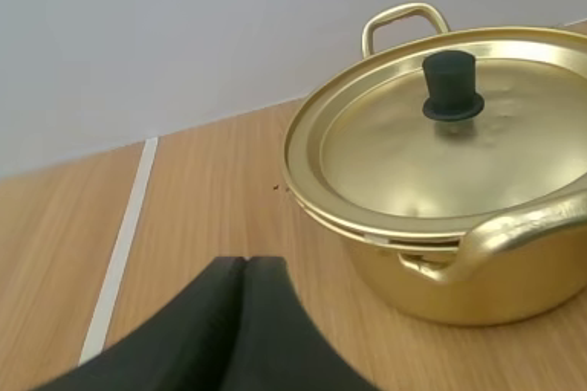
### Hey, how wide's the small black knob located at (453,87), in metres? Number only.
0.021

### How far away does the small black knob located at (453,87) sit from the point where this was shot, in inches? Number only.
10.2

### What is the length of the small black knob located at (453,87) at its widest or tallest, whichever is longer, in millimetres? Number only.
32

